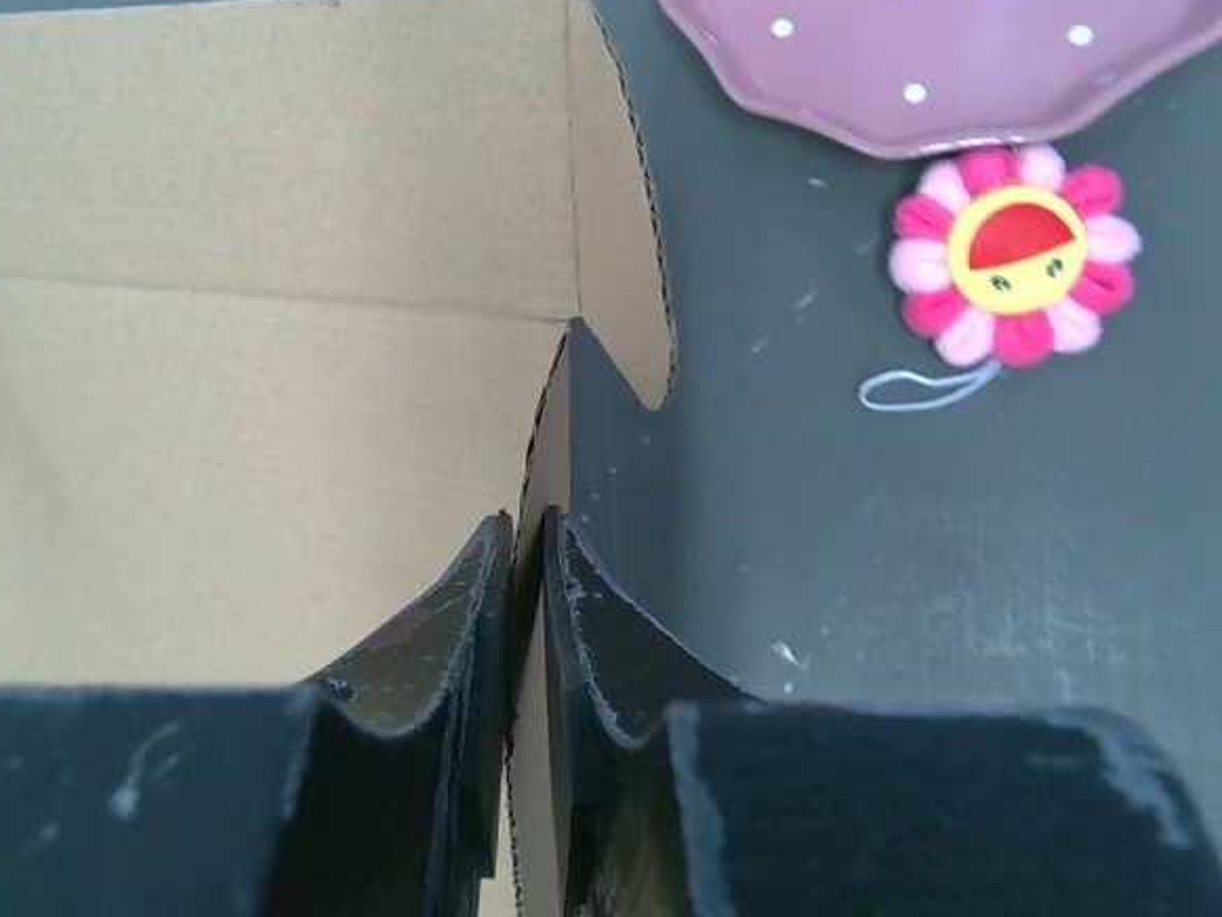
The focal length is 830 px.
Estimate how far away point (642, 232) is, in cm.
15.1
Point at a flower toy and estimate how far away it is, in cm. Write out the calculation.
Location: (1014, 249)
Endpoints: (988, 380), (1035, 145)
Apparent span = √((1035 − 988)² + (380 − 145)²) = 240 px
Physical span ≈ 7.4 cm
Distance = focal length × physical span ÷ apparent span = 830 × 7.4 ÷ 240 = 25.6 cm
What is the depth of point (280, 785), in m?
0.03
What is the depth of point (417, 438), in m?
0.18
